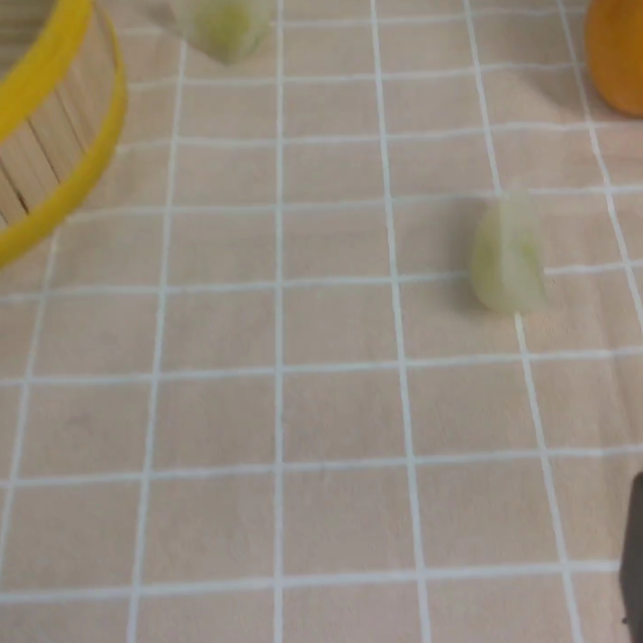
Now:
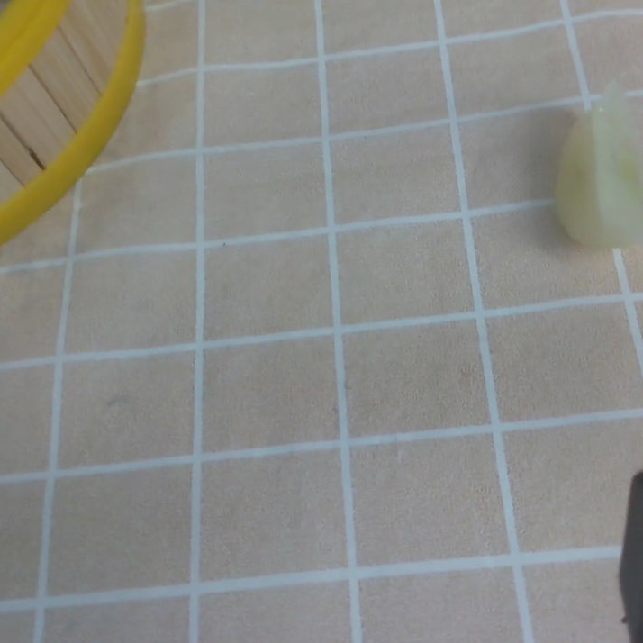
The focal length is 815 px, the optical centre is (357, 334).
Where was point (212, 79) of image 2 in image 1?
[183, 150]
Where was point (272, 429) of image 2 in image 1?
[215, 451]
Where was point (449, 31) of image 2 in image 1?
[389, 129]
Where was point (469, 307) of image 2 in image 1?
[393, 357]
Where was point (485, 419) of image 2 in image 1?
[402, 452]
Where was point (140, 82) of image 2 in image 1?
[118, 147]
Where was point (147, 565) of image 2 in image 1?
[94, 565]
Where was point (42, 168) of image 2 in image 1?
[27, 212]
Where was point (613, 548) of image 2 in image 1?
[504, 566]
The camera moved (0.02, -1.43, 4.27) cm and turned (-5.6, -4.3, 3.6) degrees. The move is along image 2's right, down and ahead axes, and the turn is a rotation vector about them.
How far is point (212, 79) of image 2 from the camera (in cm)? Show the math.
In image 1: (183, 150)
Lens distortion: small
With the camera's turn undone = (183, 150) rotated by (5.6, 4.3, -3.6) degrees = (229, 77)
Shift in x = 229 - 212 = 17 px
Pixels from centre = 229 - 357 = -128 px
Depth = (focal length * move right - pixels from centre * move ahead) / shift = (815 * 0.02 - (-128) * 4.27) / 17 = (16.3 - (-546.56)) / 17 = 562.86 / 17 = 33.1 cm
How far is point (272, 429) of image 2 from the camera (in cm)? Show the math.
In image 1: (215, 451)
Lens distortion: small
With the camera's turn undone = (215, 451) rotated by (5.6, 4.3, -3.6) degrees = (283, 376)
Shift in y = 376 - 429 = -53 px
Pixels from centre = 376 - 334 = 42 px
Depth = (focal length * move down - pixels from centre * move ahead) / shift = (815 * (-1.43) - 42 * 4.27) / (-53) = (-1165.45 - 179.34) / (-53) = -1344.79 / (-53) = 25.4 cm
